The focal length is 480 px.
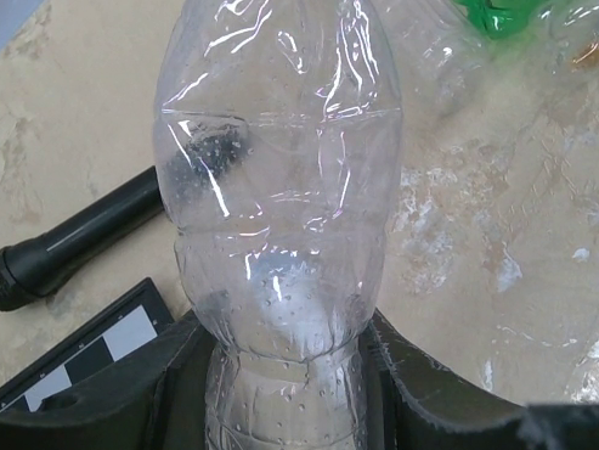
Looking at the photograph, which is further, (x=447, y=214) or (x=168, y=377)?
(x=447, y=214)

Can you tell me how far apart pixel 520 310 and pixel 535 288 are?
0.69 inches

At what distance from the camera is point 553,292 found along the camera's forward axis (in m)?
0.29

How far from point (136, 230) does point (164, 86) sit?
313mm

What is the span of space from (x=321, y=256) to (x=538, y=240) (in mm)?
264

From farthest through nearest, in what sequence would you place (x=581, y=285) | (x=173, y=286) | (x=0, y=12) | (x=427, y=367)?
1. (x=0, y=12)
2. (x=173, y=286)
3. (x=581, y=285)
4. (x=427, y=367)

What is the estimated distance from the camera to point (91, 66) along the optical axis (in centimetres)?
47.8

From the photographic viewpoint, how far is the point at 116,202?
1.214 feet

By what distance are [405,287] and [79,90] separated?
14.51 inches

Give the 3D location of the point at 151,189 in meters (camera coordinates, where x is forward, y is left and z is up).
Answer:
(0.369, 0.114, 0.028)

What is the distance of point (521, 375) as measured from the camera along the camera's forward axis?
11.12 inches

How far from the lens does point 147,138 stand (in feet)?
1.39

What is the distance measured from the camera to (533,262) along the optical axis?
303mm

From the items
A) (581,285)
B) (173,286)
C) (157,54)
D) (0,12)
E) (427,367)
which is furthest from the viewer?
(0,12)

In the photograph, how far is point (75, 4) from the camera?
519 mm

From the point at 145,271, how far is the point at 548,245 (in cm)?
29.6

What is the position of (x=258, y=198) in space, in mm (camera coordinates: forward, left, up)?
(94, 8, 5)

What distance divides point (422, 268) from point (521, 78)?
0.17m

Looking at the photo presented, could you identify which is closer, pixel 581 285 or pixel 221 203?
pixel 221 203

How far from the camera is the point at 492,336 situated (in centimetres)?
29.4

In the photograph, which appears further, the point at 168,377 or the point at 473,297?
the point at 473,297

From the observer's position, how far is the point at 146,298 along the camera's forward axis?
1.135 feet

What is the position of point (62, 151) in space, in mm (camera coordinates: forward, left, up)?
(447, 221, 69)
